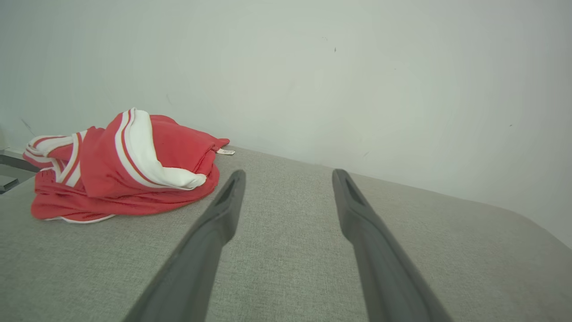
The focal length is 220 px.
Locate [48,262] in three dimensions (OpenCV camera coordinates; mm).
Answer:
(-225, 86, 189)

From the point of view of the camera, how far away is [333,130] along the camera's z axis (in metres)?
0.627

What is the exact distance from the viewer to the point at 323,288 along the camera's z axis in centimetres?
22.6

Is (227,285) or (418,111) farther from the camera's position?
(418,111)

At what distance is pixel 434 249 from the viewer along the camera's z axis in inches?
12.47

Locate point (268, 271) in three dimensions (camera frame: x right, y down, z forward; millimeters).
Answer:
(-20, 107, 229)

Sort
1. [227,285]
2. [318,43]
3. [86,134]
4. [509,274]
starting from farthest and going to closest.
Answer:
[318,43], [509,274], [86,134], [227,285]

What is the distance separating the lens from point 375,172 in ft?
2.241

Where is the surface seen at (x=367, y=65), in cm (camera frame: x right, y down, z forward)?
(20.5, -27.3, 55.2)

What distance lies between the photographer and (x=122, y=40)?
0.534 metres

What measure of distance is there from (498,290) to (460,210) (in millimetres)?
222

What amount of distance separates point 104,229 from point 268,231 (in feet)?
0.598

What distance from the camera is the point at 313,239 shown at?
0.911 feet

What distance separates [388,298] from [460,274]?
326 millimetres

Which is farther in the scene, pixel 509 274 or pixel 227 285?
pixel 509 274

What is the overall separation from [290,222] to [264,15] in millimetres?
495

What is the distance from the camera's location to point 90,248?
20.9cm

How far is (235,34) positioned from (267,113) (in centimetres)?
20.8

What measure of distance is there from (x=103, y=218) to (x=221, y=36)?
488 millimetres

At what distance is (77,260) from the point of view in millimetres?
197

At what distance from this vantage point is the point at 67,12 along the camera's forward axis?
19.88 inches

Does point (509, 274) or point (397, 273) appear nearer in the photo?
point (397, 273)

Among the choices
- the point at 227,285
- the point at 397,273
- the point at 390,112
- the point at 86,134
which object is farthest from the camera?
the point at 390,112
